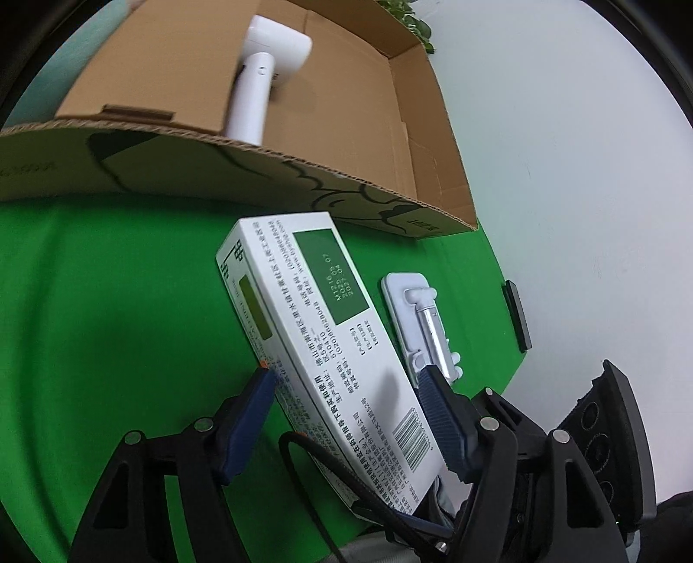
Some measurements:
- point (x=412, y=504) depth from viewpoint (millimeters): 120
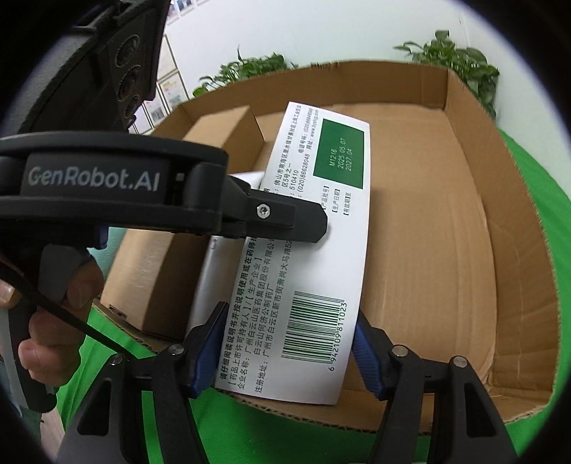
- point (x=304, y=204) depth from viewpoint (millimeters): 109
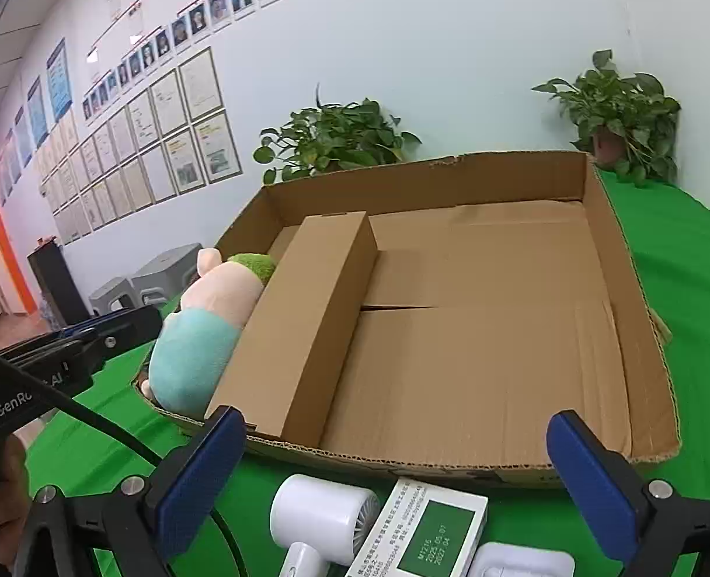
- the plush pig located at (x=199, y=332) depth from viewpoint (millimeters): 300
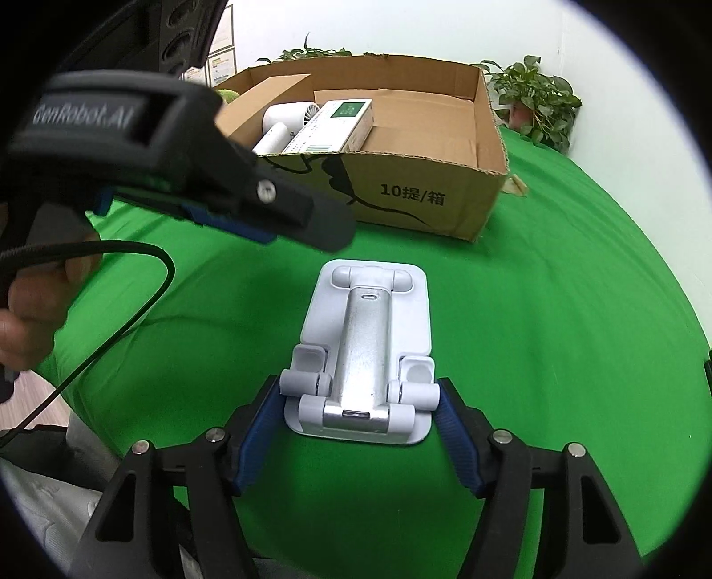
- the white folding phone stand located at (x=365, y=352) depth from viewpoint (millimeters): 108
